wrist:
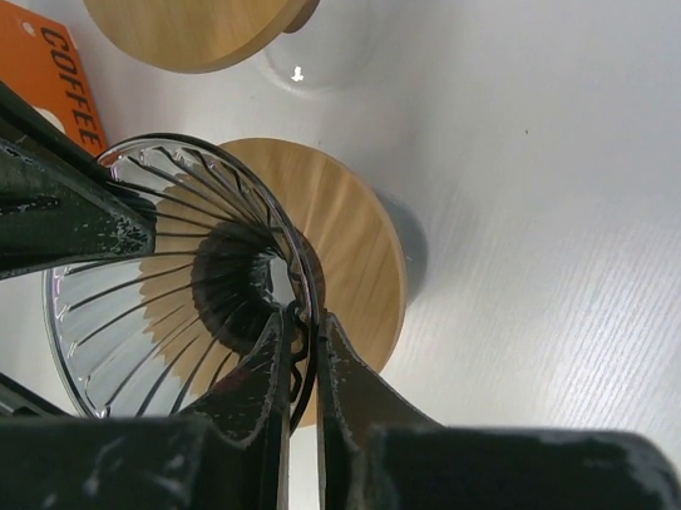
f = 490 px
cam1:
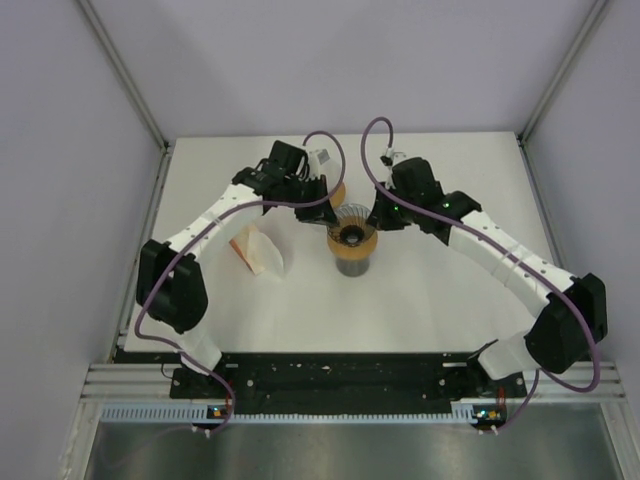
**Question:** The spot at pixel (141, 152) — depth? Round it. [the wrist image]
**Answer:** about 16 centimeters

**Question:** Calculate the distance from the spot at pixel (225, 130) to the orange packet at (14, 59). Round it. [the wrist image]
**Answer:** about 15 centimeters

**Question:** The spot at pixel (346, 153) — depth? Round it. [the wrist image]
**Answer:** about 33 centimeters

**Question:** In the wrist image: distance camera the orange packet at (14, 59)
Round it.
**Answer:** about 32 centimeters

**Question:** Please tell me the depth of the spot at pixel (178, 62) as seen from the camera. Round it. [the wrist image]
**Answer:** about 20 centimeters

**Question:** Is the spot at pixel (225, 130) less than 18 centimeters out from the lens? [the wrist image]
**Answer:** nope

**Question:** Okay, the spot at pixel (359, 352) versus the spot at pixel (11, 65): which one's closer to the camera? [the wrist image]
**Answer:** the spot at pixel (359, 352)

